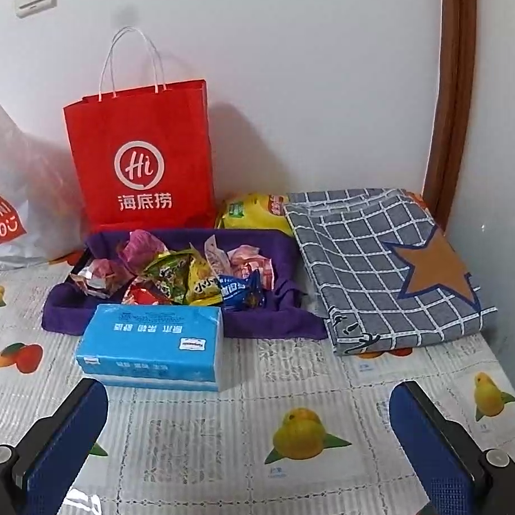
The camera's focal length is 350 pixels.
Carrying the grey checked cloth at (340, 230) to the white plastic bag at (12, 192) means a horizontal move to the left in the frame.
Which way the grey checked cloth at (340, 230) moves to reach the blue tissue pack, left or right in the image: left.
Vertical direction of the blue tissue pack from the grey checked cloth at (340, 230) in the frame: down
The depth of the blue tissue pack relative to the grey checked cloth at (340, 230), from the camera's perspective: closer.
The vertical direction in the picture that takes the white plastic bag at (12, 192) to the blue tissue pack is down.
